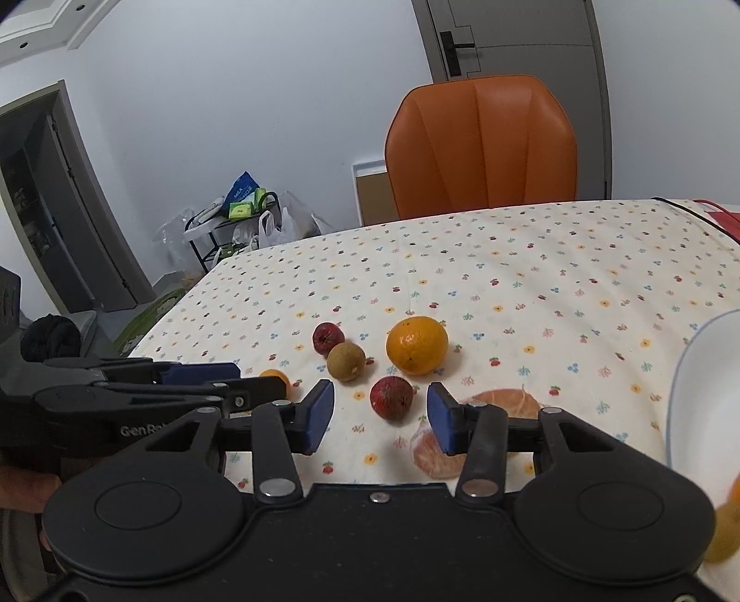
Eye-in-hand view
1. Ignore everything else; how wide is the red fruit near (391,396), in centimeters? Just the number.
2.5
